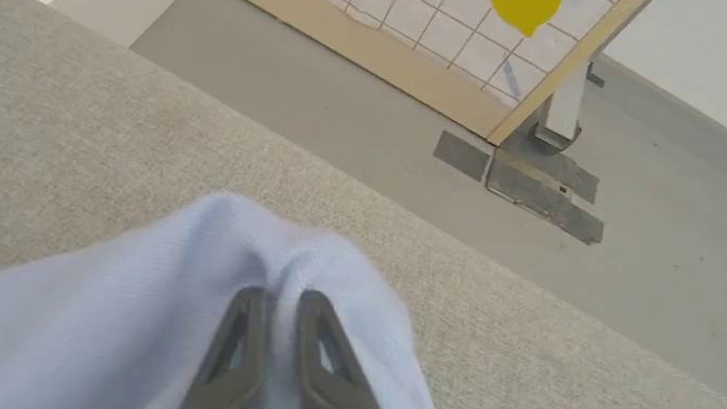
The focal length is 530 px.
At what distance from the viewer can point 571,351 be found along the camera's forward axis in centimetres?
20.8

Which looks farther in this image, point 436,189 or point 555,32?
point 436,189

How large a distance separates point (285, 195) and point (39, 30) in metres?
0.113

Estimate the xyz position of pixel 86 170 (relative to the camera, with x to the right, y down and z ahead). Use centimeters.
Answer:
(-9.0, -1.2, 16.2)

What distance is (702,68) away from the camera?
0.792 m

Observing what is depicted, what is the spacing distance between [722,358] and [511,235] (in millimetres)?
307

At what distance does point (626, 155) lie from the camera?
0.854 metres

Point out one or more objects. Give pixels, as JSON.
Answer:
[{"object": "garment", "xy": [3, 384]}]

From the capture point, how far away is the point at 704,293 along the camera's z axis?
77.8cm

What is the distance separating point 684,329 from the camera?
0.731 metres

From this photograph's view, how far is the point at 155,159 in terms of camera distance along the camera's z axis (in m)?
0.176

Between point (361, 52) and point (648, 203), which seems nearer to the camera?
point (361, 52)

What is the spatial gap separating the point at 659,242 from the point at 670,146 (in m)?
0.174

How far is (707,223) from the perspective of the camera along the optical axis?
84.6cm

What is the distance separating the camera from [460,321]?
0.193 m

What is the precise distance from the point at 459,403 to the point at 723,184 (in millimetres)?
876

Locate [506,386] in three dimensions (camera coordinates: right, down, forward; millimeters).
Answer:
(48, 62, 186)

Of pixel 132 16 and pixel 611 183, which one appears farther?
pixel 611 183
